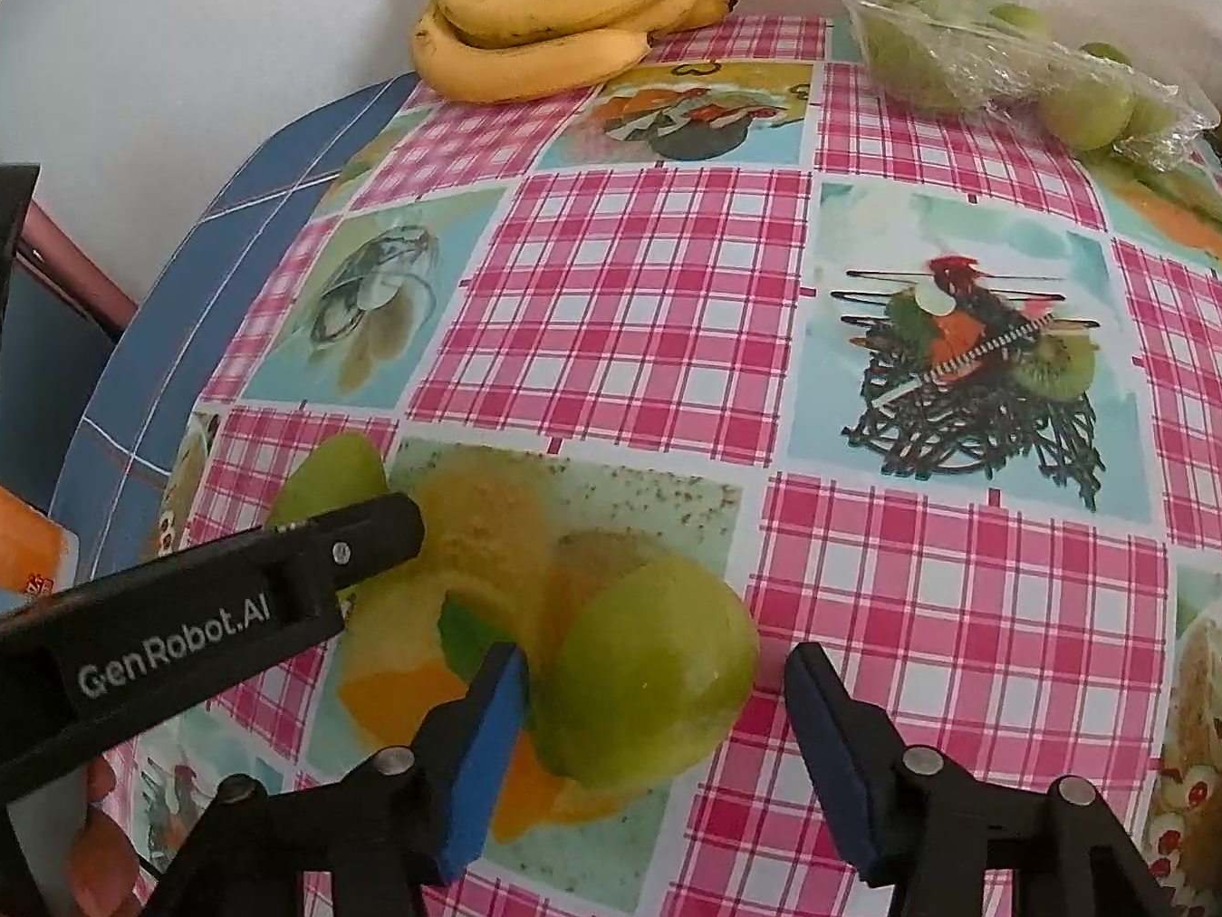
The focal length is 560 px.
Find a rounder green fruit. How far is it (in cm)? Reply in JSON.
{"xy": [651, 680], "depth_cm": 10.0}
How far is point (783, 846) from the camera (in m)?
0.111
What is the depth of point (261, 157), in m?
0.376
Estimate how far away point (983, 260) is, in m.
0.151
